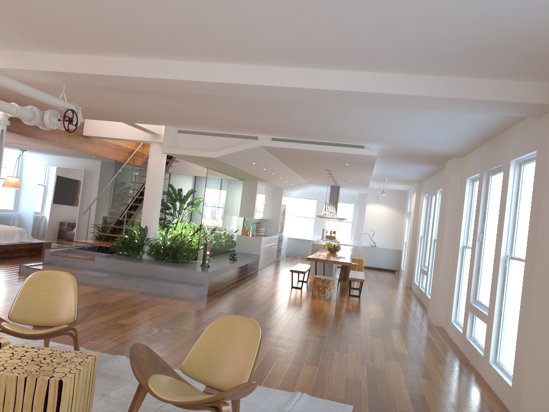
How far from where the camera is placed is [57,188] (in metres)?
12.7

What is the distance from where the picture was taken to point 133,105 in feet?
20.8

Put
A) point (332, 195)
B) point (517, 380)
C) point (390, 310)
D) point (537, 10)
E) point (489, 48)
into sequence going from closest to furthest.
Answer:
point (537, 10), point (489, 48), point (517, 380), point (390, 310), point (332, 195)

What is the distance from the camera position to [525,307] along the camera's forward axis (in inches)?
162

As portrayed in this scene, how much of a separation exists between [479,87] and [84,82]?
12.5 feet

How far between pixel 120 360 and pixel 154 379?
156cm

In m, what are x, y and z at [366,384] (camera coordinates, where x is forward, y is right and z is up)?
(4.47, 0.86, -1.68)

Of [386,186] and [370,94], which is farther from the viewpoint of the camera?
[386,186]

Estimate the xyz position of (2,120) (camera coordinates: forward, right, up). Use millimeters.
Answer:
(4975, -2847, 889)

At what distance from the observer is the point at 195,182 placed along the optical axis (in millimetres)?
13380

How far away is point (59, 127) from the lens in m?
5.52

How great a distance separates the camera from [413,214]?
12441 millimetres

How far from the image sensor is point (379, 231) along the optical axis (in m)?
16.2

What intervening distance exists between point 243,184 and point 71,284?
27.0ft

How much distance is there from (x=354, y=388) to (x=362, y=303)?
4.70m

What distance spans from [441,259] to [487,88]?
427 cm

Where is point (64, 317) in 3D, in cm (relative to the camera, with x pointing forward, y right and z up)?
(423, -187, -100)

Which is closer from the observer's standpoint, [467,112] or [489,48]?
[489,48]

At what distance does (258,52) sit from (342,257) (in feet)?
22.5

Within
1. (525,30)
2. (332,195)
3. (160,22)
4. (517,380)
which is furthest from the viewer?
(332,195)

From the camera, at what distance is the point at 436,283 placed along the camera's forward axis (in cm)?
790

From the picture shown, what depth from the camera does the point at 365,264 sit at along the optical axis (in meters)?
15.9

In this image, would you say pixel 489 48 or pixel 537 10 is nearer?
pixel 537 10
